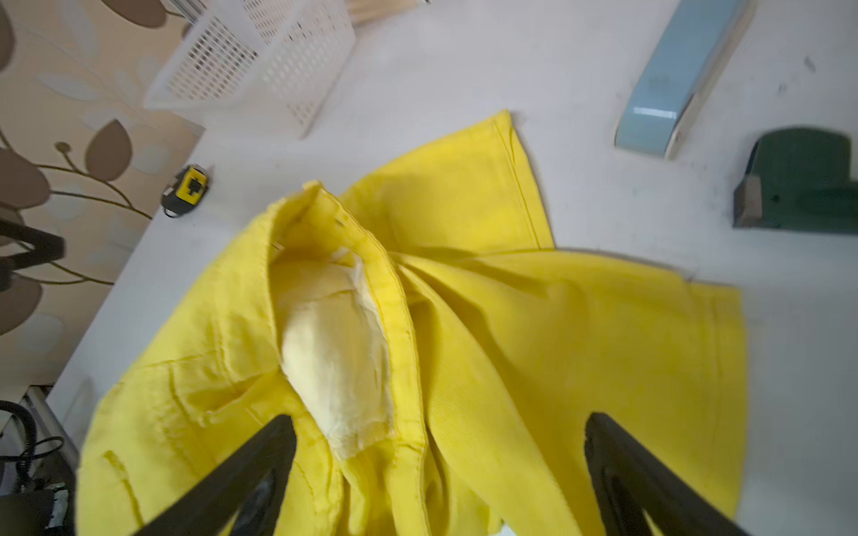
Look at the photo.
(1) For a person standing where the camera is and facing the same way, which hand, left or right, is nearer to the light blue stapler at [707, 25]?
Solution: Right.
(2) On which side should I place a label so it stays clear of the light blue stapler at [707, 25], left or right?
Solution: Left.
